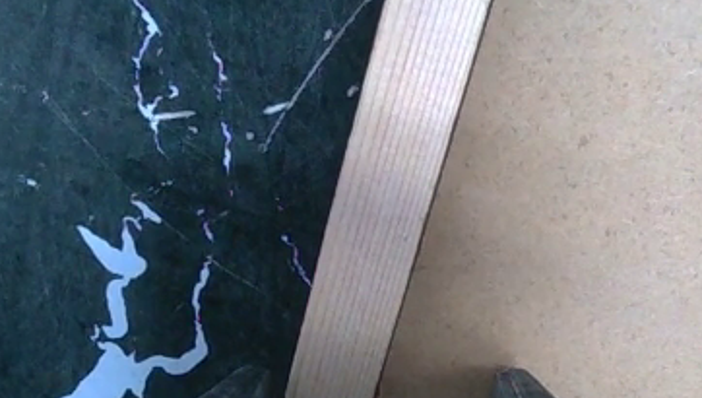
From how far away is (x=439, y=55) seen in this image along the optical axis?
131 mm

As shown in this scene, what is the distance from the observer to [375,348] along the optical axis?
14.1cm

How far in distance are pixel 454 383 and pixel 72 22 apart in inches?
3.56

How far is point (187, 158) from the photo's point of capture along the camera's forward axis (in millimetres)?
152

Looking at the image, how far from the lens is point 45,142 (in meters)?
0.154

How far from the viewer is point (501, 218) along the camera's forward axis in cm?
14.2

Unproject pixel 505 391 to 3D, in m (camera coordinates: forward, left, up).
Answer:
(0.126, -0.024, -0.030)

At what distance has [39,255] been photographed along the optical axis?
0.159 metres

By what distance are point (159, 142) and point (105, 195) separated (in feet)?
0.047

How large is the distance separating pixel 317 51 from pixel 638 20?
53 mm

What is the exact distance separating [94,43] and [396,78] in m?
0.053

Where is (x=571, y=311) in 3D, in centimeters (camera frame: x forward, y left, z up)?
(14.5, -3.9, -2.0)

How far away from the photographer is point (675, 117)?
0.135 metres

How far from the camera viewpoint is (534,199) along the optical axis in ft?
0.462

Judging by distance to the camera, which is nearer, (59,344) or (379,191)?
(379,191)

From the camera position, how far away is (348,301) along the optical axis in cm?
14.0

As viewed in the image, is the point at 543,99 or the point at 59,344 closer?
the point at 543,99

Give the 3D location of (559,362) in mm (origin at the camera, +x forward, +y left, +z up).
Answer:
(147, -38, -29)

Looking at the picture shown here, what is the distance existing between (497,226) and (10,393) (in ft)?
0.332

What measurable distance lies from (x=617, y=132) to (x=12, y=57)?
0.336ft
